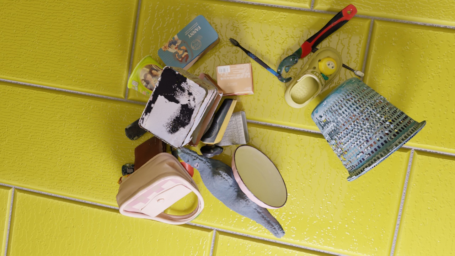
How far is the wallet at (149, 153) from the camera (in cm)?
93.1
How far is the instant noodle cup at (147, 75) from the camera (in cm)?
92.6
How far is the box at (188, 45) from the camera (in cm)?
92.8
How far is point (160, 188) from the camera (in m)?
0.855
